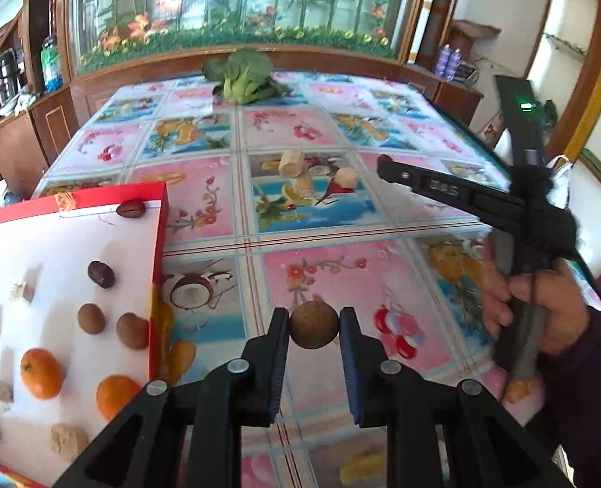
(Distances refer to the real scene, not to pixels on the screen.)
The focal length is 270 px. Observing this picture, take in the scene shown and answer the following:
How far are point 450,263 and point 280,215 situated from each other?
0.173 meters

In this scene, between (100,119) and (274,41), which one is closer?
(100,119)

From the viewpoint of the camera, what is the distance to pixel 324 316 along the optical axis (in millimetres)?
109

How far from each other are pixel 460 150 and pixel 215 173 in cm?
43.8

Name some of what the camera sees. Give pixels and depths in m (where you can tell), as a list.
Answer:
- red box (160, 240)
- round brown longan (313, 326): 0.107 m
- counter (327, 267): 0.217 m

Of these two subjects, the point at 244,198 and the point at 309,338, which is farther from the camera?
the point at 244,198

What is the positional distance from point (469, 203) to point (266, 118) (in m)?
0.344

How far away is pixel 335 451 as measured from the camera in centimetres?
12.5

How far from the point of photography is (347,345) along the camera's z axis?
0.090m

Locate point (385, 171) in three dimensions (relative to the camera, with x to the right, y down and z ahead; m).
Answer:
(0.076, -0.065, 0.228)

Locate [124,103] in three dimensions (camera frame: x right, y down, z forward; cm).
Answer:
(-36.8, -29.1, 41.3)

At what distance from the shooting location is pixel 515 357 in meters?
0.142

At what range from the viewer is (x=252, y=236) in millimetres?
230

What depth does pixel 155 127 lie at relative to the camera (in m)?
0.350

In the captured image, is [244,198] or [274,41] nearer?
[244,198]

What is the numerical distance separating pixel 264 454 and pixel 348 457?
5.0cm

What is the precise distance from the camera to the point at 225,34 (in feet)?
3.144

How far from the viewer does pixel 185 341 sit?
162 mm
